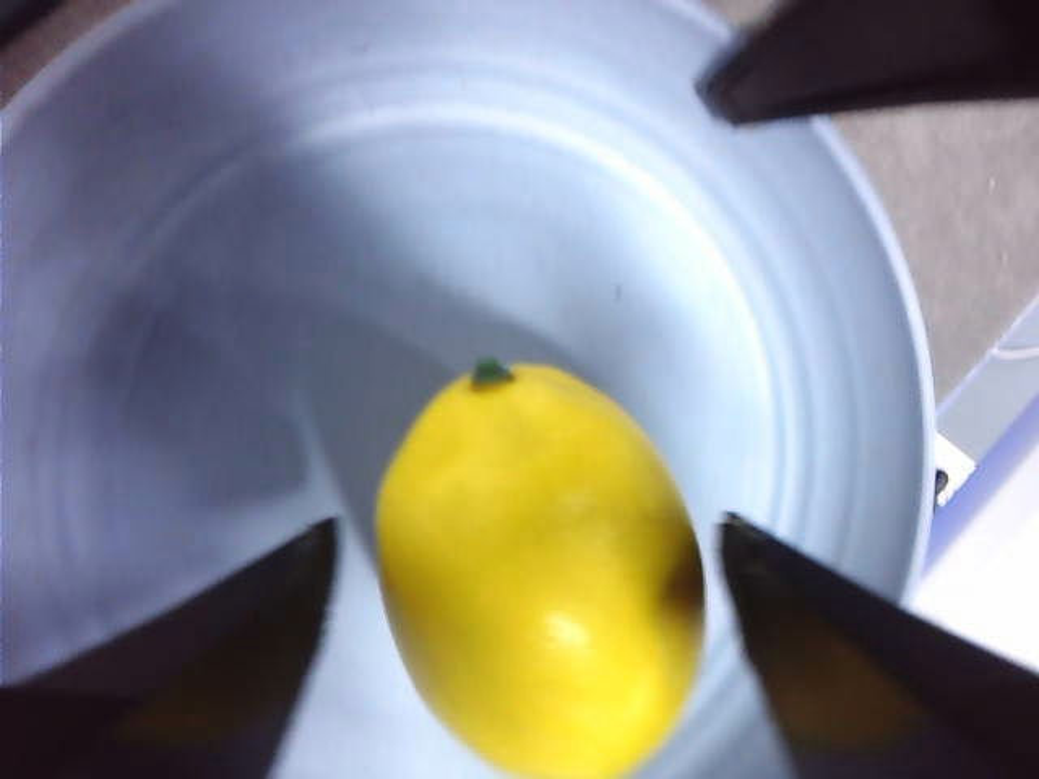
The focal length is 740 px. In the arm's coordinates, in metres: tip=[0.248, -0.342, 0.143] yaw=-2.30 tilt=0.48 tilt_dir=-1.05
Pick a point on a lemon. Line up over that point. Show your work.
Lemon: pixel (546, 568)
Spot straight below the gripper: (531, 539)
Offset right in the image ≈ -0.001 m
Offset up in the image ≈ -0.002 m
Image right, in the arm's axes = (cos(yaw), sin(yaw)) = (cos(-2.30), sin(-2.30)) = (-0.666, -0.746)
Image up, in the arm's axes = (-sin(yaw), cos(yaw)) = (0.746, -0.666)
Move = offset right * image right + offset up * image up = -0.001 * (-0.666, -0.746) + (-0.002) * (0.746, -0.666) = (-0.001, 0.002) m
Target = tip + move = (0.248, -0.342) + (-0.001, 0.002) = (0.247, -0.340) m
Length of the move = sqrt((-0.001)^2 + 0.002^2) = 0.002 m
Lined up already (within 0.02 m)? 0.002 < 0.02, so yes
